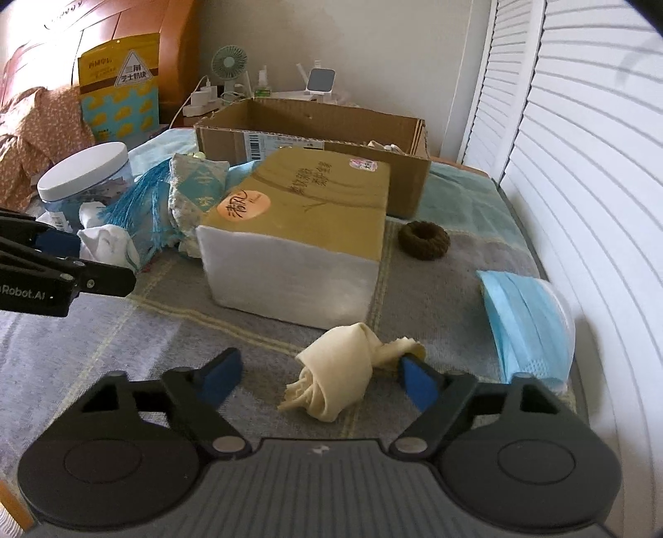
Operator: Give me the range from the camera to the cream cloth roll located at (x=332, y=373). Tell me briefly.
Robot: Roughly 13.0 cm.
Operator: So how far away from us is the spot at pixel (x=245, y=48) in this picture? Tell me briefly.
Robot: Maybe 77.4 cm.
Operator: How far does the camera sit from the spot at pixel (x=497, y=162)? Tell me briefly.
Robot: Roughly 41.7 cm from the viewpoint.
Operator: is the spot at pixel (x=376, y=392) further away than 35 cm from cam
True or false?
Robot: false
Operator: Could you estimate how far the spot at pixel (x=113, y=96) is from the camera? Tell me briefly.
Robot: Maybe 59.7 cm.
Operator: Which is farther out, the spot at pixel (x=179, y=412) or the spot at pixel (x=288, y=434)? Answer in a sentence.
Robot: I think the spot at pixel (x=288, y=434).
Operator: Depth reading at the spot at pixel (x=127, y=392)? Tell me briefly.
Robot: About 7.0 cm.
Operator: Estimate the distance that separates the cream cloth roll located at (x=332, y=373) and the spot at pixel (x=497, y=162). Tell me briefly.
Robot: Estimated: 46.6 cm.
